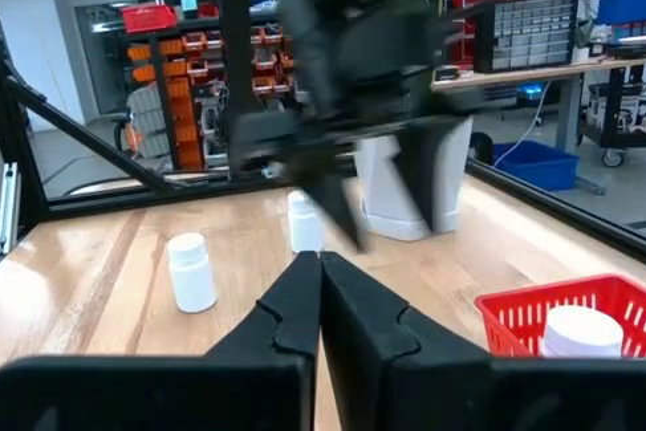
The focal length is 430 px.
Query: If they were matching objects, which would take up fewer pixels in this wrist-camera shot, the white cap at <582, 333> or the bottle at <190, 271>?
Result: The bottle.
Query: If someone behind the camera can't find the bottle at <190, 271>, should I say check to the left or right of the white cap at <582, 333>?
Result: Left.
Query: If a portrait-mode effect kept the foreground crisp and blurred the background, which of the bottle at <190, 271> or the white cap at <582, 333> would end up sharper?
Result: The white cap.
Query: Which half, top or bottom, does the bottle at <190, 271> occupy after the frame is given a three-quarter turn anticlockwise?
Result: Top.
Query: To tow the white cap at <582, 333> toward the nearer side edge of the picture, do you pull it right?
Result: Yes.
